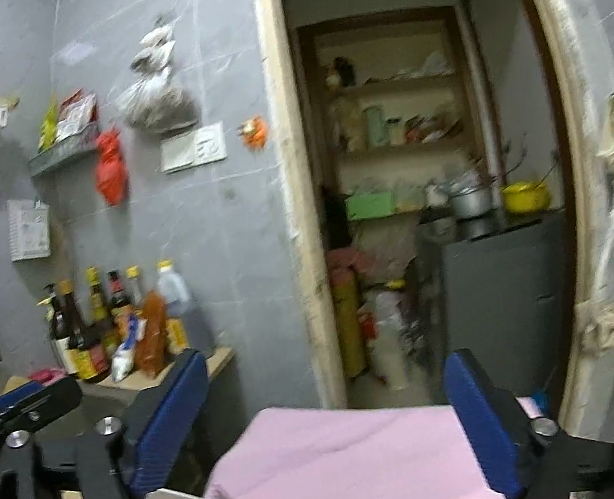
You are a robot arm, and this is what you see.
Find the distance between the surface at 369,92 and the camera. (Unit: inches) -> 76.3 inches
Find the distance between the surface at 394,96 and the camera. (Unit: inches) -> 76.2 inches
Find the distance between the surface at 473,341 and the camera. (Unit: inches) -> 43.9 inches
Find the distance between the surface at 566,300 and the camera. (Unit: inches) -> 30.7 inches
Find the distance between the surface at 165,242 and the camera. (Unit: inches) -> 33.7 inches
